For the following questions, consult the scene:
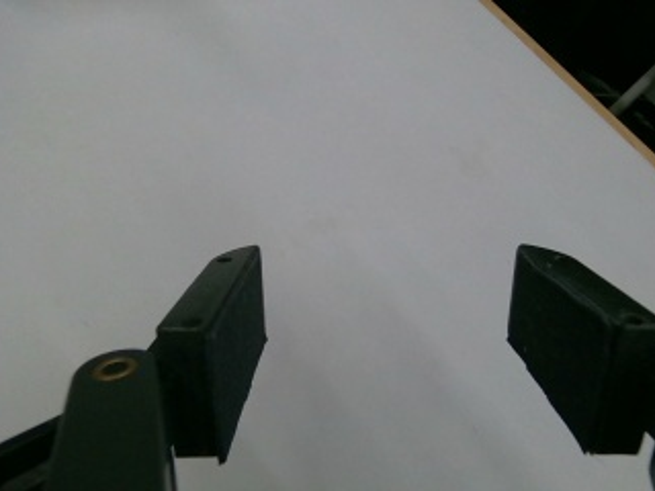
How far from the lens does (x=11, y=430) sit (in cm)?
15.0

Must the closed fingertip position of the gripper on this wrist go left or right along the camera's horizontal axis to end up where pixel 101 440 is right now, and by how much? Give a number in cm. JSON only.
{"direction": "left", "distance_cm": 4.1}

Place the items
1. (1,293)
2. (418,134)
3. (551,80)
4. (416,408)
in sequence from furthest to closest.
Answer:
(551,80), (418,134), (416,408), (1,293)

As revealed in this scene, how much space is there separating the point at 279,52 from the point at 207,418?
0.263m

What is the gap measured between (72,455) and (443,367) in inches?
7.05

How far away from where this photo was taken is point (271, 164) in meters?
0.238

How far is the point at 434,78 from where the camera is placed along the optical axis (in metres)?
0.324

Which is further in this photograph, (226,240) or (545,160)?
(545,160)

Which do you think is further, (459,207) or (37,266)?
(459,207)

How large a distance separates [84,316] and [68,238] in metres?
0.035

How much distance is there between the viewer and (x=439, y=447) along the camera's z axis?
187mm

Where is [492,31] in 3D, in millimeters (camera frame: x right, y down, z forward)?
(149, -193, 393)

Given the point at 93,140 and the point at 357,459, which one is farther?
the point at 93,140

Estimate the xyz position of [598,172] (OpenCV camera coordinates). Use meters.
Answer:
(0.206, -0.055, 0.326)

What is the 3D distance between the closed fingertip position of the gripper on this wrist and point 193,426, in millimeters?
58

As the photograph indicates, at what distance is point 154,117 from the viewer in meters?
0.231

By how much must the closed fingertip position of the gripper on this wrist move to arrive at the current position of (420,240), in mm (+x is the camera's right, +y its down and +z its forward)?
(37, -9, 129)

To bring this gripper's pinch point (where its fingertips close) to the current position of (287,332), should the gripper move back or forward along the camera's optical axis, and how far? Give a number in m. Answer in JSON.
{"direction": "forward", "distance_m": 0.082}

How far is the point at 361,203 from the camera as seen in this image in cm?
24.2

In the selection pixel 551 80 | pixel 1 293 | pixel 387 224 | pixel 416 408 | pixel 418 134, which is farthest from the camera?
pixel 551 80

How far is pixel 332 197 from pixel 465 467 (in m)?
0.143

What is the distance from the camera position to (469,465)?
0.186 metres

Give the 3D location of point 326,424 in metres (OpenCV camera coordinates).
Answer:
(0.000, 0.072, 0.179)

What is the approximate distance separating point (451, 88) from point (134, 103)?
0.215 m

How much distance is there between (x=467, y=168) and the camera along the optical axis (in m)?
0.283

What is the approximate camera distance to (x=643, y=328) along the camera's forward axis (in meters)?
0.065

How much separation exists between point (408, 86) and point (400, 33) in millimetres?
63
